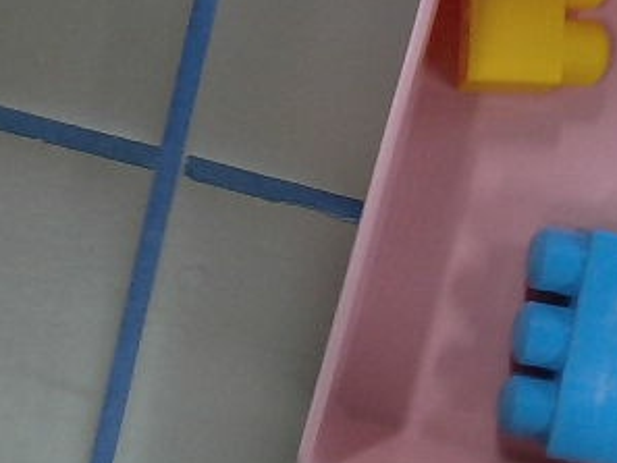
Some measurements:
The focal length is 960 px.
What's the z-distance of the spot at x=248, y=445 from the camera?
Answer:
423 millimetres
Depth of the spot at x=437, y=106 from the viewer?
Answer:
413 millimetres
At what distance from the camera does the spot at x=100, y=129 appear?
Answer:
422 millimetres
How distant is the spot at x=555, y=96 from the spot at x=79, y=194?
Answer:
209 millimetres
